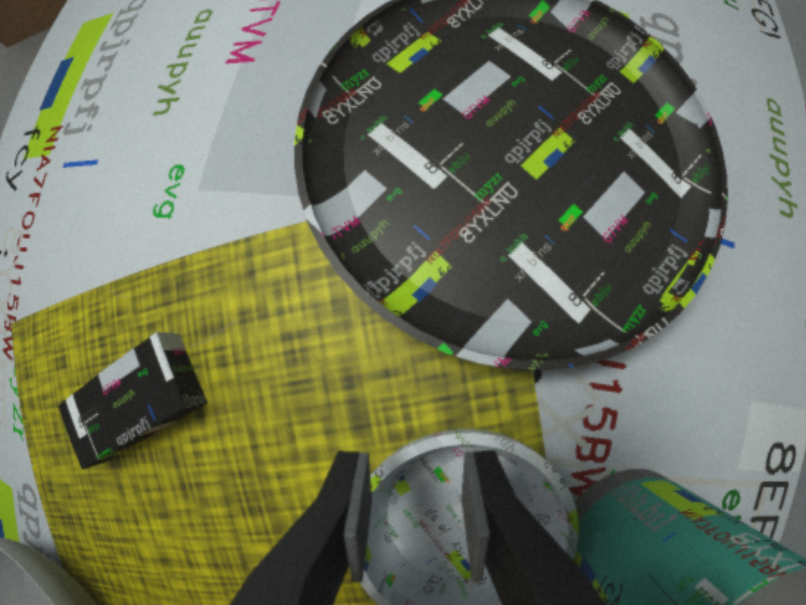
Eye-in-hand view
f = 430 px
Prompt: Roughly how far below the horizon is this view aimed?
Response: 82 degrees

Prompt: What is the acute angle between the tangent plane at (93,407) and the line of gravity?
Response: 90 degrees

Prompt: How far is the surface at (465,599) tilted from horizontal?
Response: 71 degrees

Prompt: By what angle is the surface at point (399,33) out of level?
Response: 31 degrees

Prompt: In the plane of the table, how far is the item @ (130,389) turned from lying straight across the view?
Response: 27 degrees

